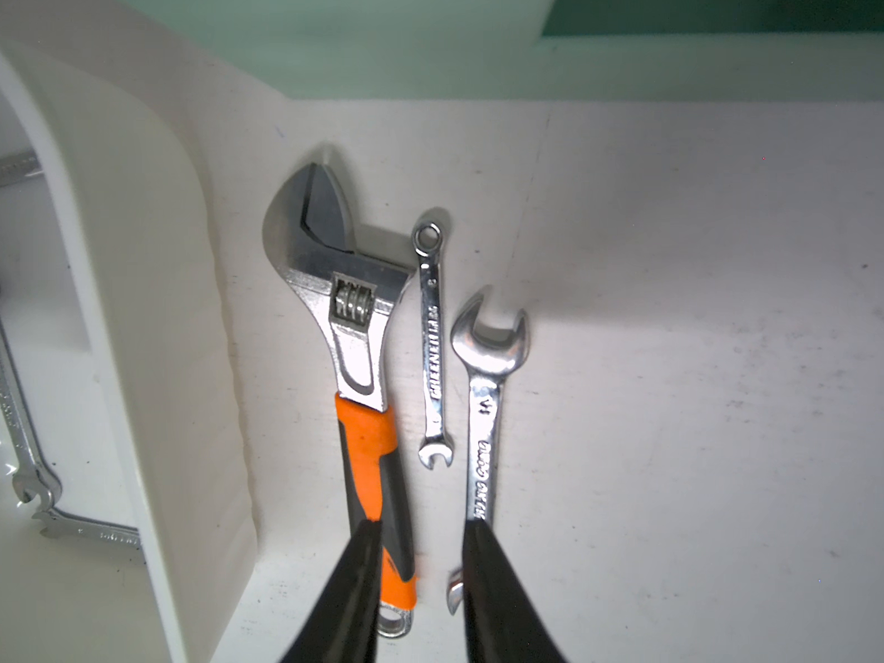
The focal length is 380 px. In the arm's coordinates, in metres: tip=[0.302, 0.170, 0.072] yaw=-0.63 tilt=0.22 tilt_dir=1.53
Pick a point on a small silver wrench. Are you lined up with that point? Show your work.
Small silver wrench: at (16, 167)
Going straight down, the gripper lands at: (431, 412)
Offset right in the picture ≈ -0.169 m
Offset up in the picture ≈ 0.091 m
Picture right, in the arm's axes = (cos(yaw), sin(yaw)) = (cos(-0.63), sin(-0.63)) = (0.808, -0.589)
Picture up, in the arm's axes = (-sin(yaw), cos(yaw)) = (0.589, 0.808)
Move = offset right × picture right + offset up × picture up = -0.169 × (0.808, -0.589) + 0.091 × (0.589, 0.808) = (-0.083, 0.173) m
New position = tip + move = (0.302, 0.170) + (-0.083, 0.173) = (0.219, 0.343) m
Distance to move = √((-0.083)² + 0.173²) = 0.192 m
Lined up (within 0.02 m)? 0.192 ≥ 0.02, so no
